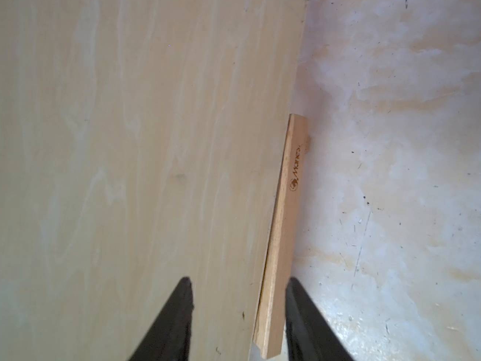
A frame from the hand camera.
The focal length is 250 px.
[request] I need to center on the ledge @ (283, 236). Shift left or right?
[reply] Relative to the end effector, the ledge @ (283, 236) falls on the right.
[request] How much further along its pointing direction must the tool tip go to reach the level of the ledge @ (283, 236), in inches?
[reply] Projected onto the approach axis, the distance from the fingertips to the ledge @ (283, 236) comes to 4.1 inches.
